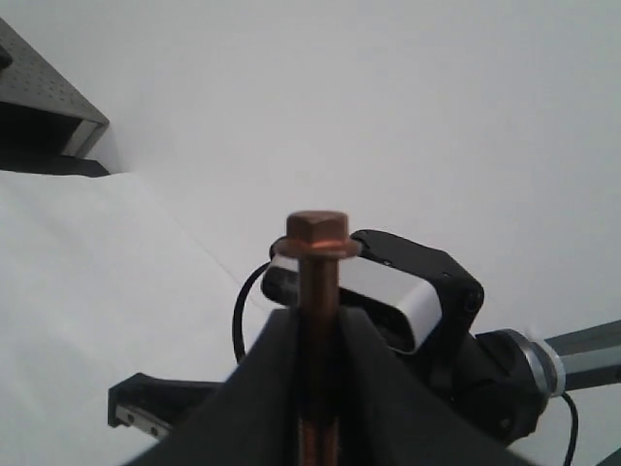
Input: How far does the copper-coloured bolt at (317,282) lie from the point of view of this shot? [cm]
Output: I'd estimate 10.3 centimeters.
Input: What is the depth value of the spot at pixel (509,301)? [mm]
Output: I'd say 680 millimeters.
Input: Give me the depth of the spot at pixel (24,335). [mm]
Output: Roughly 409 millimeters.
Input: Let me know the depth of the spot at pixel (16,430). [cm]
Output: I'd estimate 33.8 centimeters.
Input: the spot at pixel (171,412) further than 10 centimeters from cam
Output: Yes.
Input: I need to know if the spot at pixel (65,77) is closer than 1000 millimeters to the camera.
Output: Yes.
